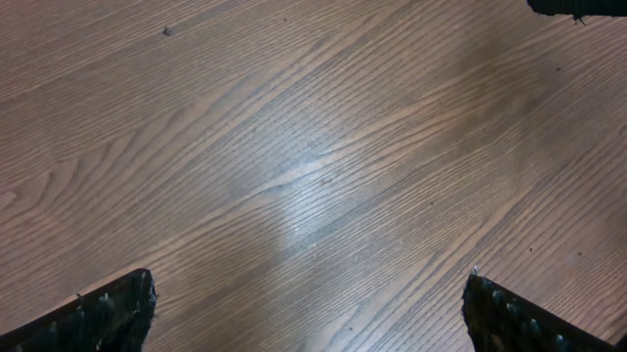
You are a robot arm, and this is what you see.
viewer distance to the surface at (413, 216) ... 14 inches.
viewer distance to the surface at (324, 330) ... 13 inches.
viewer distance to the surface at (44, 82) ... 13 inches.
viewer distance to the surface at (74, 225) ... 13 inches.
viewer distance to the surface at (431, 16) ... 16 inches.
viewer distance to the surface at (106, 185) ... 13 inches.
